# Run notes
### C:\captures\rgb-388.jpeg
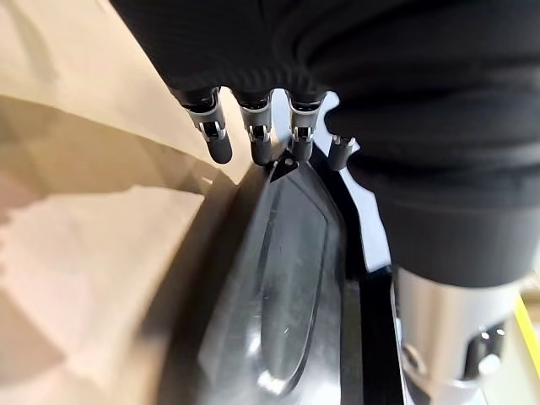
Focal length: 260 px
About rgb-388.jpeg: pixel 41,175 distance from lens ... 84 millimetres
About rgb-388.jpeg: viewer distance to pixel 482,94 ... 43 millimetres
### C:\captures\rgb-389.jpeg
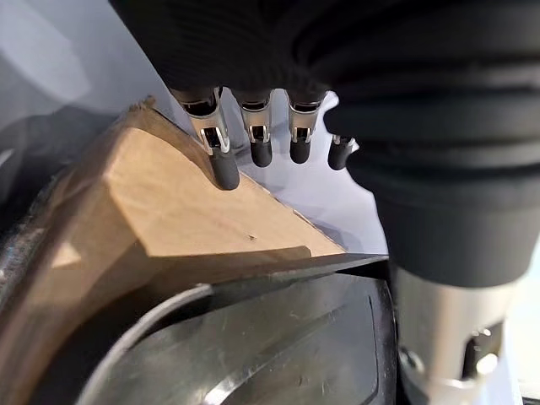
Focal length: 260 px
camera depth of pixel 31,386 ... 68 millimetres
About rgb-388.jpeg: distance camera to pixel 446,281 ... 61 millimetres
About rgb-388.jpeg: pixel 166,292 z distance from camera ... 108 millimetres
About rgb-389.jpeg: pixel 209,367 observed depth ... 103 millimetres
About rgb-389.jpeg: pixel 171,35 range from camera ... 67 millimetres
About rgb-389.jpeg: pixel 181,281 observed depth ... 108 millimetres
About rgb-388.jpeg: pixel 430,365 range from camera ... 73 millimetres
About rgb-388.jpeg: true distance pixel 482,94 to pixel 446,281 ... 39 millimetres
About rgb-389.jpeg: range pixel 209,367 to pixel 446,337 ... 83 millimetres
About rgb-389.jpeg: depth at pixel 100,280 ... 85 millimetres
